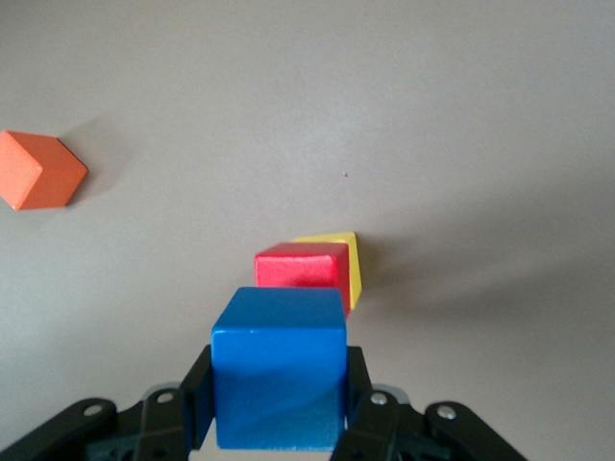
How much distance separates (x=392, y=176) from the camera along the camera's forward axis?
0.29m

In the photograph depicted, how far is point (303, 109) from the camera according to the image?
29.9 centimetres

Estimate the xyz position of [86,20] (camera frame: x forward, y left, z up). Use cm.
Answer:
(33.6, 20.4, 19.3)

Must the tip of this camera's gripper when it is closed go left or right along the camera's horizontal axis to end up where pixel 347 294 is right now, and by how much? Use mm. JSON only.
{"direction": "right", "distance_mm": 34}

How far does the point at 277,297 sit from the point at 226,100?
0.701 ft

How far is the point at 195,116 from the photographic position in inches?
12.69

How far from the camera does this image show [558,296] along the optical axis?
27.0cm

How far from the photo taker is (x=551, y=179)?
0.26 m

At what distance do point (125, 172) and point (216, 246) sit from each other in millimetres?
114

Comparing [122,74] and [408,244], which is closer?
[408,244]

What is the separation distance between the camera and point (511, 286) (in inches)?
10.93

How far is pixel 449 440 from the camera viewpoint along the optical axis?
9.6cm

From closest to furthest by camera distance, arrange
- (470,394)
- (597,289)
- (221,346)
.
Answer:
(221,346)
(597,289)
(470,394)

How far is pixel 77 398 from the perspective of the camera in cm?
39.6

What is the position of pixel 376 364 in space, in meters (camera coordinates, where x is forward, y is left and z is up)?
(0.310, -0.055, -0.111)

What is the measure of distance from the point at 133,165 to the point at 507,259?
0.33 metres

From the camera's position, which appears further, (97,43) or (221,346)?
(97,43)

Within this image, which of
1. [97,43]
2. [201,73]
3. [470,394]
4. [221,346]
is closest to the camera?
[221,346]

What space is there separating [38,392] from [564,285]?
52.5 centimetres

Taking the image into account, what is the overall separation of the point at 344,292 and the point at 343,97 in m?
0.16

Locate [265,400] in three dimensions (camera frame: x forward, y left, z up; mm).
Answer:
(133, 16, -61)

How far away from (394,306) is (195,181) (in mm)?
202

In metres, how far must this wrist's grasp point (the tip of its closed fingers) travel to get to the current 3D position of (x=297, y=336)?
0.04

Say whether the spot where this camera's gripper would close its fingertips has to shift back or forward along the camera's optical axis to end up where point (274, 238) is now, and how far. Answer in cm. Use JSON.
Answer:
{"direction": "forward", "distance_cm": 15.5}

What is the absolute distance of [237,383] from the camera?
0.13 metres

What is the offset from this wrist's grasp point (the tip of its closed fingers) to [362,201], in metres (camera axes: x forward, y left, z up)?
(0.133, -0.053, 0.084)

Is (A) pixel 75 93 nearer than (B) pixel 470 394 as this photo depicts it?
No
